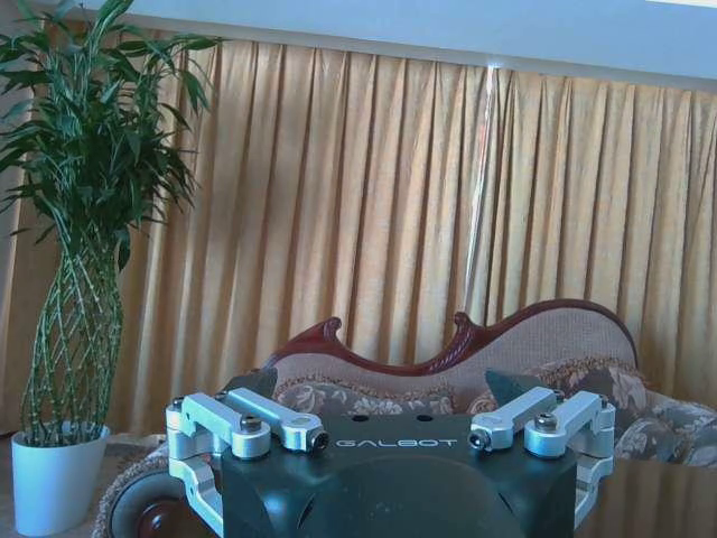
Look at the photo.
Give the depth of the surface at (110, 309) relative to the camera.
1.81 meters
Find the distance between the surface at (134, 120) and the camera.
1.83 meters
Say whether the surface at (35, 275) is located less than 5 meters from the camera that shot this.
yep
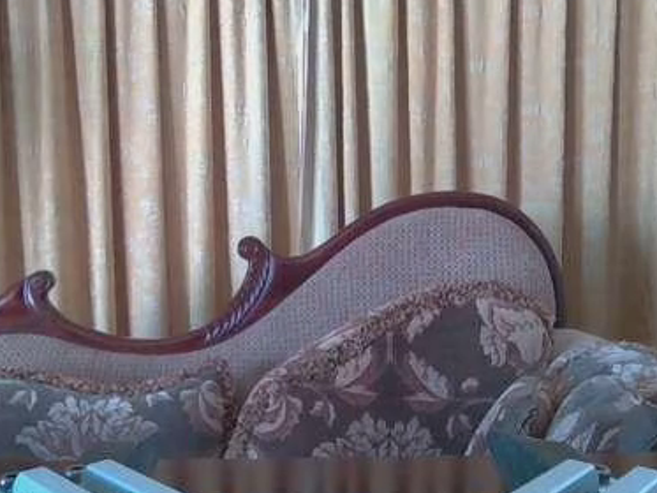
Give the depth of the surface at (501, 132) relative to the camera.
2.37 meters
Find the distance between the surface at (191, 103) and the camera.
2.28 meters
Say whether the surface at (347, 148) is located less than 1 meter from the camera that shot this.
nope
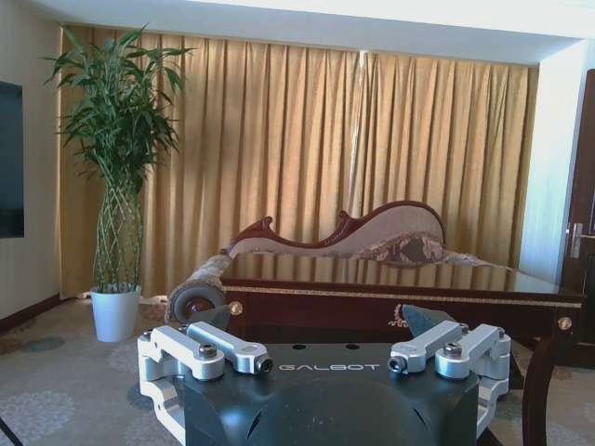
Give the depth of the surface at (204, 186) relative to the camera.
3.21 meters
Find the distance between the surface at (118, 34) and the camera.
2.94 meters
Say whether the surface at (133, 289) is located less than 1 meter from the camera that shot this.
nope
